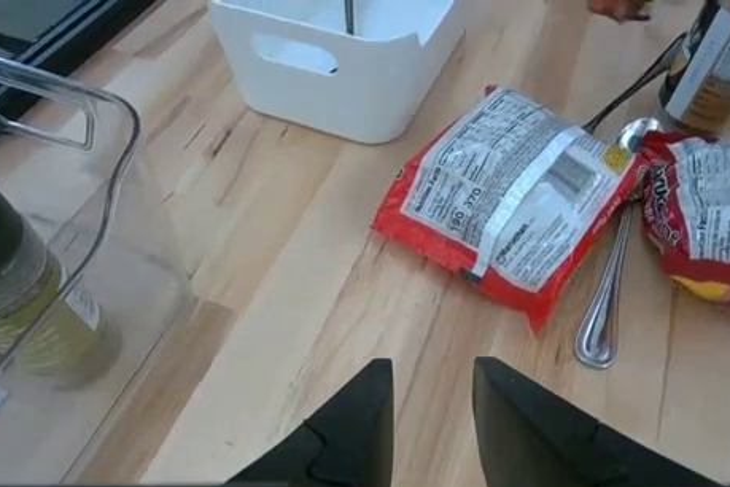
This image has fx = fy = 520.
1. Hey, how wide's the packet at (504, 198)? No need to be exact.
103 mm.
2. Camera-to-packet at (504, 198) range? No need to be exact.
269 mm.
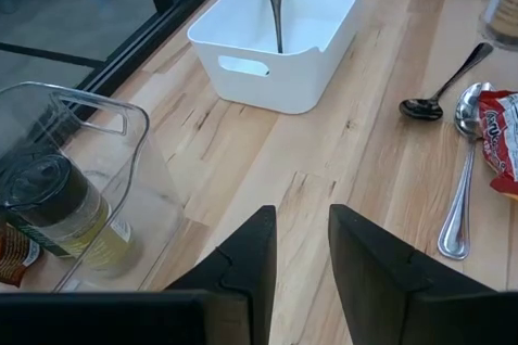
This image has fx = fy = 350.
3. Hey, how wide's the dark-lidded jar at (57, 200)? No need to be exact.
43 mm.
4. Camera-to-dark-lidded jar at (57, 200) range? No need to be exact.
215 mm.
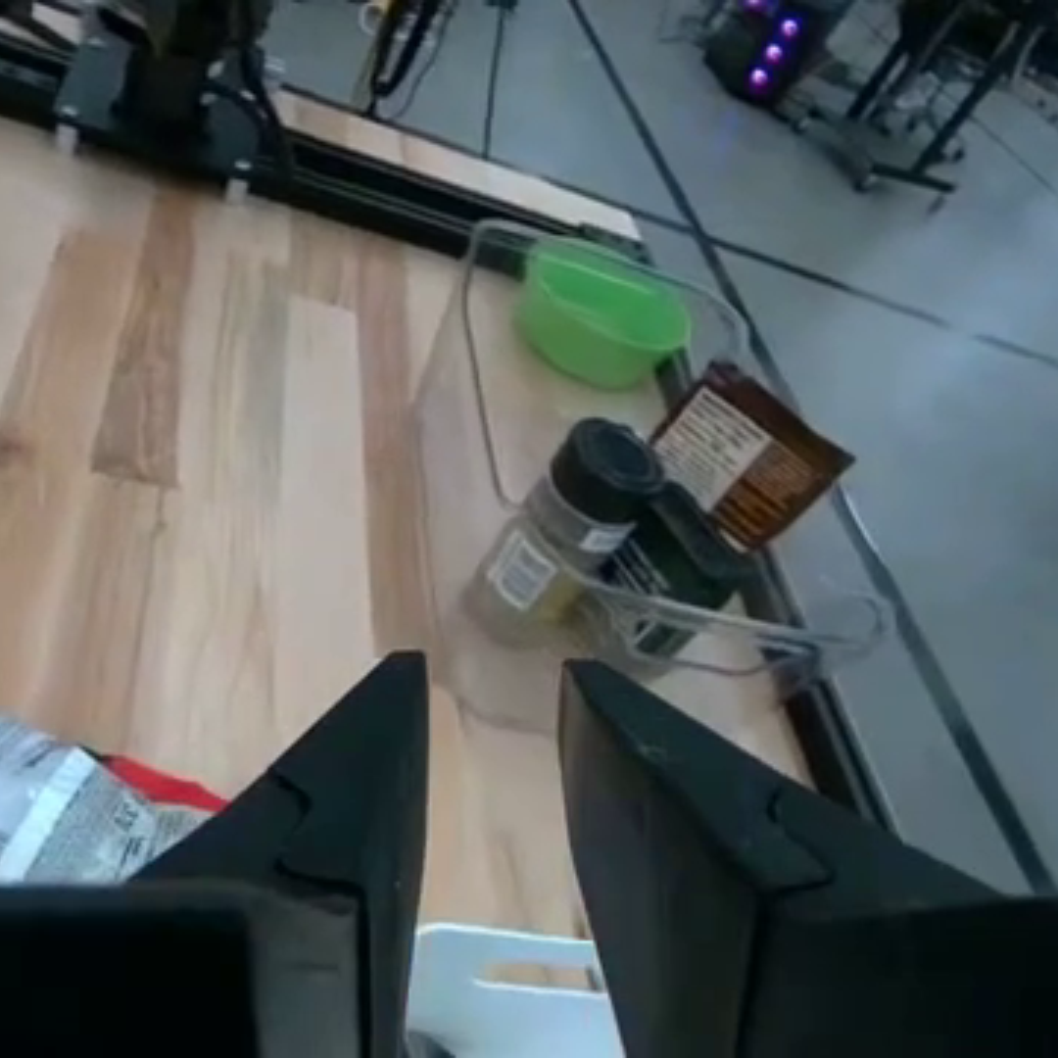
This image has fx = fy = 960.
5. Hey, how wide's the green bowl at (601, 318)? No need to be exact.
106 mm.
6. Camera-to-red-and-white snack packet at (19, 809) range? No need to be exact.
272 mm.
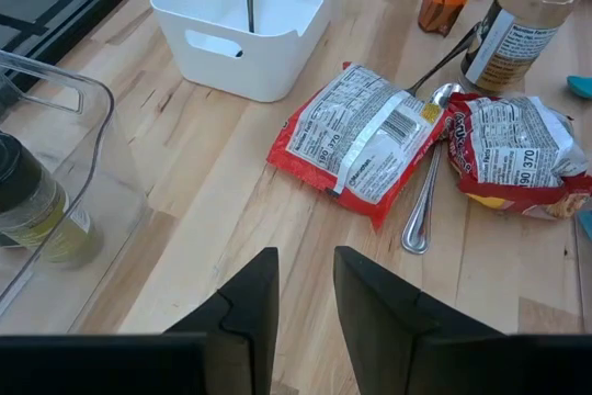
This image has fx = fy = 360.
7. Camera-to-spoon at (587, 87) range? No need to be exact.
353 mm.
